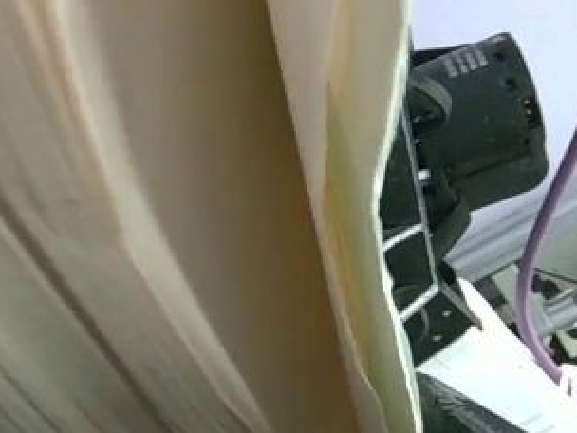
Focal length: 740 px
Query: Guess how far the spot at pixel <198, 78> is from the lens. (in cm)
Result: 7.6 cm
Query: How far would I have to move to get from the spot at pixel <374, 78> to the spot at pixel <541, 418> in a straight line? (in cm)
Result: 38.7 cm
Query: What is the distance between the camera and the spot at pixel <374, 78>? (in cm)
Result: 7.6 cm
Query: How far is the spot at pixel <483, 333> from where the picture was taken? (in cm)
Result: 39.4 cm
